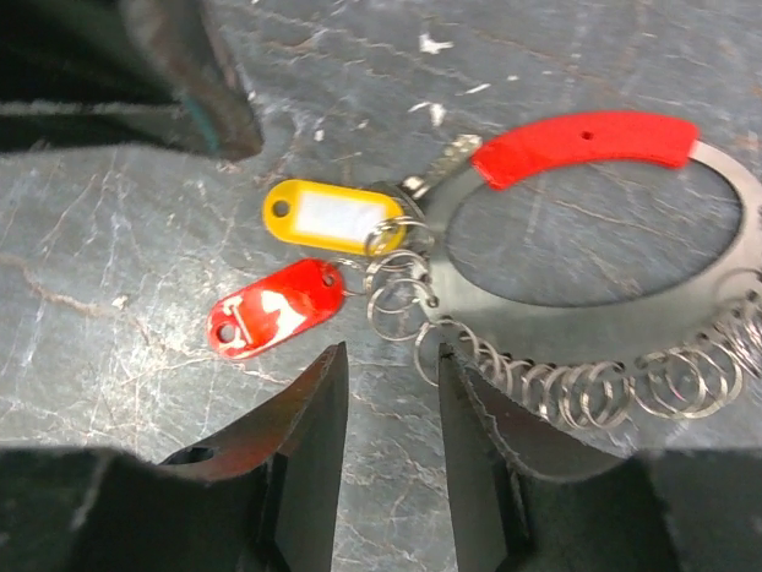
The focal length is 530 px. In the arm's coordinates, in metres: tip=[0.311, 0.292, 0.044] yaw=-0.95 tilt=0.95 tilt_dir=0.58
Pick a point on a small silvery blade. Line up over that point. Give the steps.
Small silvery blade: pixel (445, 159)
Going straight down, the gripper lands at: (386, 349)
Gap right in the picture ≈ 0.020 m
Gap up in the picture ≈ 0.066 m
Picture right, in the arm's axes = (cos(yaw), sin(yaw)) = (cos(-0.95), sin(-0.95)) = (0.582, -0.813)
Picture up, in the arm's axes = (-sin(yaw), cos(yaw)) = (0.813, 0.582)
Move = gap right × picture right + gap up × picture up = 0.020 × (0.582, -0.813) + 0.066 × (0.813, 0.582) = (0.065, 0.022) m
Goal = tip + move = (0.311, 0.292) + (0.065, 0.022) = (0.376, 0.314) m
Distance to move = √(0.065² + 0.022²) = 0.069 m
Lined up before the move (within 0.02 m)? 0.069 ≥ 0.02, so no
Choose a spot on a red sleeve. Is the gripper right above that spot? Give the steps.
Red sleeve: pixel (586, 141)
Going straight down, the gripper lands at: (386, 349)
Gap right in the picture ≈ 0.070 m
Gap up in the picture ≈ 0.073 m
Picture right, in the arm's axes = (cos(yaw), sin(yaw)) = (cos(-0.95), sin(-0.95)) = (0.582, -0.813)
Picture up, in the arm's axes = (-sin(yaw), cos(yaw)) = (0.813, 0.582)
Move = gap right × picture right + gap up × picture up = 0.070 × (0.582, -0.813) + 0.073 × (0.813, 0.582) = (0.100, -0.014) m
Goal = tip + move = (0.311, 0.292) + (0.100, -0.014) = (0.411, 0.278) m
Distance to move = √(0.100² + (-0.014)²) = 0.101 m
Lined up (within 0.02 m)? 0.101 ≥ 0.02, so no
